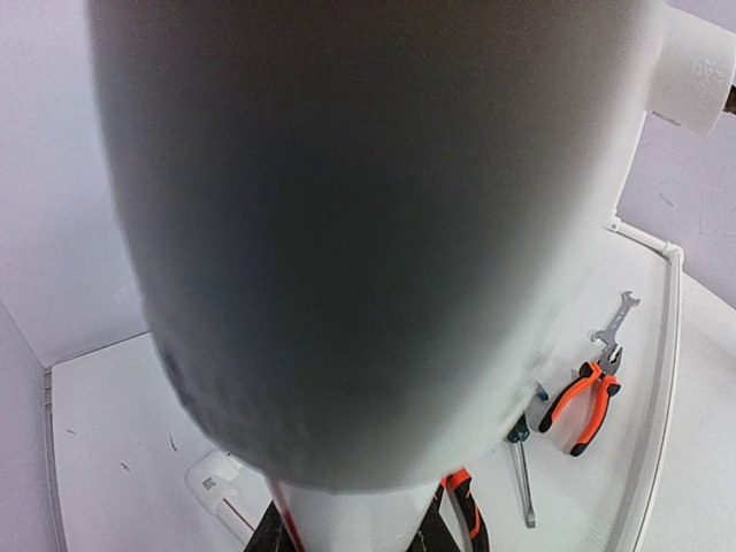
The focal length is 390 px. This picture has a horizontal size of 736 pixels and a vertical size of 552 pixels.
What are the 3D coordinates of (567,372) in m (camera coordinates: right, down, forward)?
(0.259, 0.126, 0.422)

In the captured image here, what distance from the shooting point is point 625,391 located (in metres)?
0.40

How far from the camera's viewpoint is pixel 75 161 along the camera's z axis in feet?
1.16

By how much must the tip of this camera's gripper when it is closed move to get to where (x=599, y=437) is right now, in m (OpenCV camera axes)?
(0.276, 0.138, 0.264)

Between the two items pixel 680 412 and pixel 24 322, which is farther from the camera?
pixel 24 322

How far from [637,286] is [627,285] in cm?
2.3

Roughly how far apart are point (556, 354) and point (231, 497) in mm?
408

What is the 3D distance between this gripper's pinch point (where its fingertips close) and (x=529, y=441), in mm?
352

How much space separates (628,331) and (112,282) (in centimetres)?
72.9

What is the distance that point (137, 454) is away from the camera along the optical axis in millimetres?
342

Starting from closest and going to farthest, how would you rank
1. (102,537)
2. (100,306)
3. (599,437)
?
1. (102,537)
2. (599,437)
3. (100,306)

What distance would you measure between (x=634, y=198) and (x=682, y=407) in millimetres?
445

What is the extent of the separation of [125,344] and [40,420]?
156 millimetres

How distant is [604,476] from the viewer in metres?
0.32

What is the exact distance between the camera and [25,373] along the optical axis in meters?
0.34

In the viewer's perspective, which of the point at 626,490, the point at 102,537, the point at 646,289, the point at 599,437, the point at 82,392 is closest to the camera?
the point at 102,537

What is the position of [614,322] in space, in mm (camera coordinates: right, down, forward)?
(373, 77, 478)

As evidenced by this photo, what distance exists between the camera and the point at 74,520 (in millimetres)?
275

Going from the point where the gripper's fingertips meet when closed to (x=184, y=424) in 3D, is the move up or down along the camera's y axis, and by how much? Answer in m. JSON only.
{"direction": "down", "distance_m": 0.116}

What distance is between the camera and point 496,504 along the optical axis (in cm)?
31.6

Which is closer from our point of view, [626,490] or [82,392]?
[626,490]

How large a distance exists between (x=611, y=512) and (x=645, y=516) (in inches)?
1.88

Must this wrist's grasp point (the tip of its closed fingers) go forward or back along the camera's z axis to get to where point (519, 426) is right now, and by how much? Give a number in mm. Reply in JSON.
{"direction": "forward", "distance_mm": 262}

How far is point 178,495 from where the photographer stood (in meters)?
0.32

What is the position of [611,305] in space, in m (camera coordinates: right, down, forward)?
(0.386, 0.054, 0.505)

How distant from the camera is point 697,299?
51.4 cm
